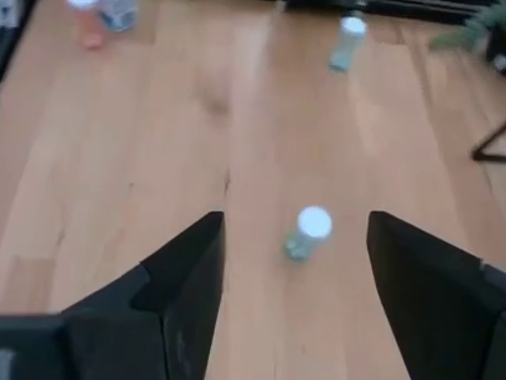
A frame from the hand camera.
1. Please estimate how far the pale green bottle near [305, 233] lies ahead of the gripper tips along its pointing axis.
6.9 in
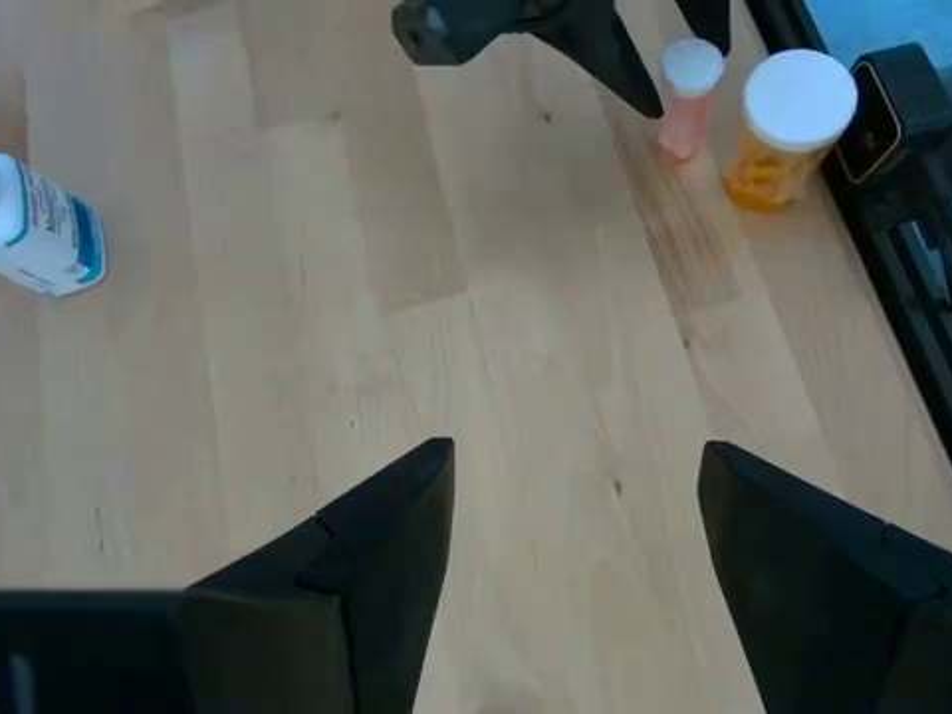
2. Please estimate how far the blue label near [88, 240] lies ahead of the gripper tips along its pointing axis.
9.7 in
